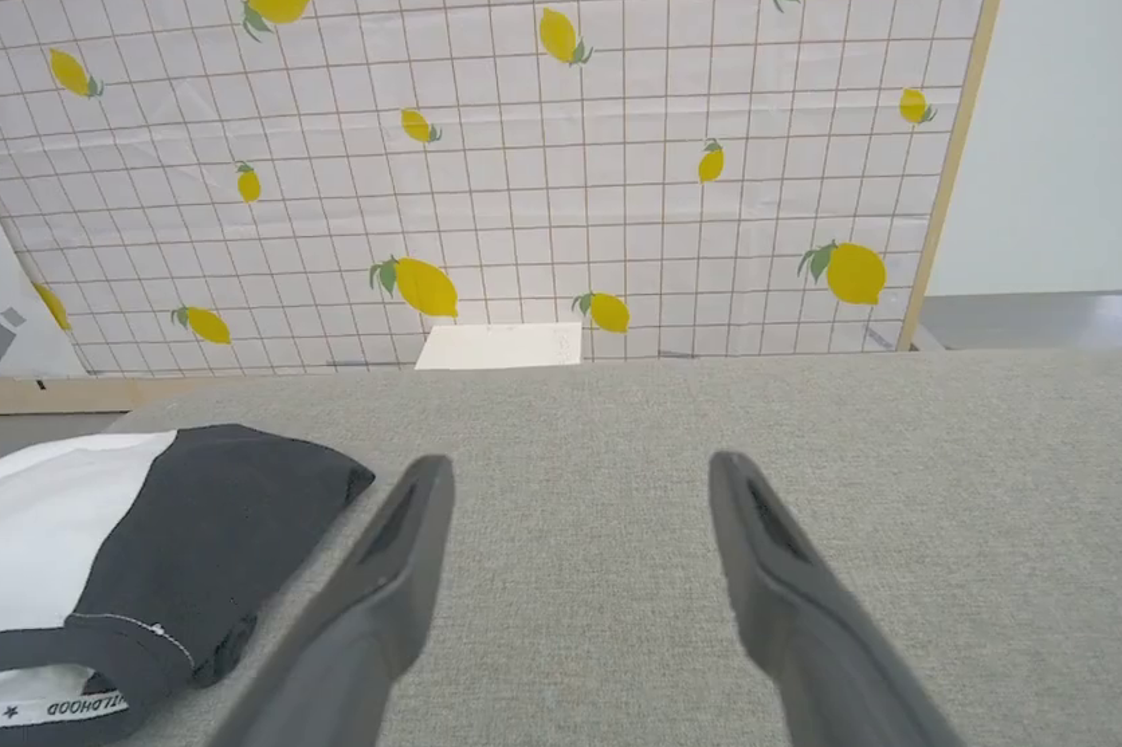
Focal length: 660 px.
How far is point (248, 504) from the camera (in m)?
0.281
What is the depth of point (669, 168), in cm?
81.7
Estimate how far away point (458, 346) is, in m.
0.919
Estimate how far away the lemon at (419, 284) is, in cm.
90.3
